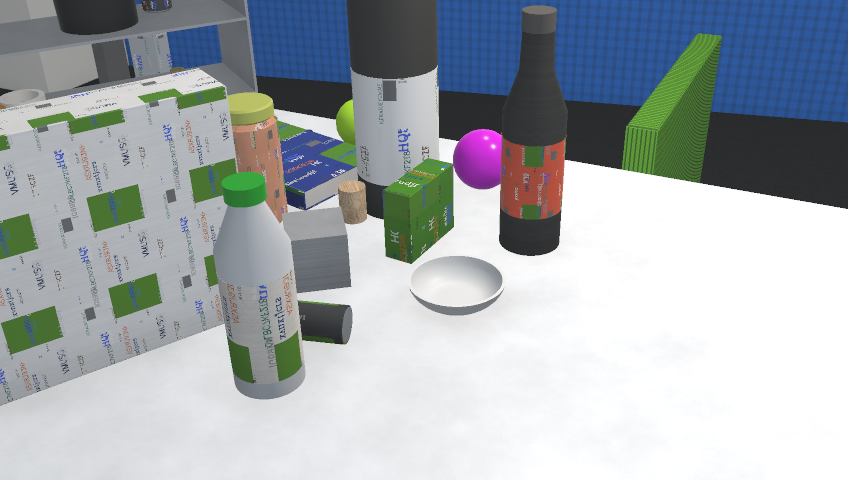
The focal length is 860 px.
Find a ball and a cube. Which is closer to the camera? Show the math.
Ball: pixel (479, 159), depth: about 92.2 cm
Cube: pixel (318, 249), depth: about 76.9 cm
Comparison: 76.9 < 92.2
Closer to the camera: cube
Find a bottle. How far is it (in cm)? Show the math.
Pixel: (533, 143)
Edges: (502, 129), (566, 131)
Size in the image = sqrt((566 - 502)^2 + (131 - 129)^2) = 64 px
Physical size: about 5.8 cm
Depth = focal length * physical size / size in the image = 860 * 5.8 / 64 = 77.9 cm
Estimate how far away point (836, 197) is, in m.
2.623
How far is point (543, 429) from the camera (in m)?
0.623
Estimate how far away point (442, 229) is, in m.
0.866
